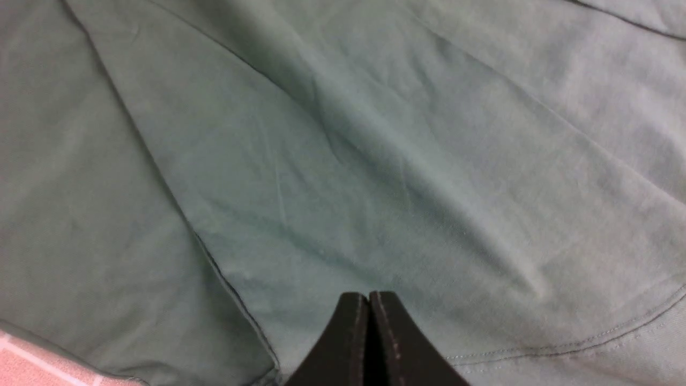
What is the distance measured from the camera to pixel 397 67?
26.9 cm

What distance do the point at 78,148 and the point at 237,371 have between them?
13.8cm

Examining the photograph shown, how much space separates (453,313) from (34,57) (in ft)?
0.843

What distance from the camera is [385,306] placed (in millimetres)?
105

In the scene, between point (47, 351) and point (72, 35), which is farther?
point (72, 35)

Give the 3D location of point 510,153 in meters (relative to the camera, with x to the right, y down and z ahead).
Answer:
(0.083, -0.026, 0.258)

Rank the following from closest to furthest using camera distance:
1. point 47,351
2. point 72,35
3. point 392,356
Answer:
point 392,356
point 47,351
point 72,35

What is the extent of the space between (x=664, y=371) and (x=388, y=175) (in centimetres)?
16.1

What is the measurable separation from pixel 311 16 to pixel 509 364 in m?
0.211

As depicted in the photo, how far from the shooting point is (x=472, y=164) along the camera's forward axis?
25.5cm

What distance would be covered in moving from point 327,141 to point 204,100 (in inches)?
2.70

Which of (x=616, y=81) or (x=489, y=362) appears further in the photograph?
(x=616, y=81)

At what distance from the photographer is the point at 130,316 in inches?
8.94

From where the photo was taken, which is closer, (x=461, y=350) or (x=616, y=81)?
(x=461, y=350)

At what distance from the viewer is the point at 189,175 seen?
0.807 feet

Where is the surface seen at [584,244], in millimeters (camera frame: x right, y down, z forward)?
(117, 22, 246)

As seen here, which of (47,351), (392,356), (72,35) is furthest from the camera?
(72,35)

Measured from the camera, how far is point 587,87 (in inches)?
10.66

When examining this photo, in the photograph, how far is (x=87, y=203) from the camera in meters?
0.240

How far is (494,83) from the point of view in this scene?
269mm

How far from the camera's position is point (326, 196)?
24.6 cm

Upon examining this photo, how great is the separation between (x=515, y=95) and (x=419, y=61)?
0.183 ft

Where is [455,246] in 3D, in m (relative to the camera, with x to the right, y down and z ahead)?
(0.051, 0.022, 0.242)
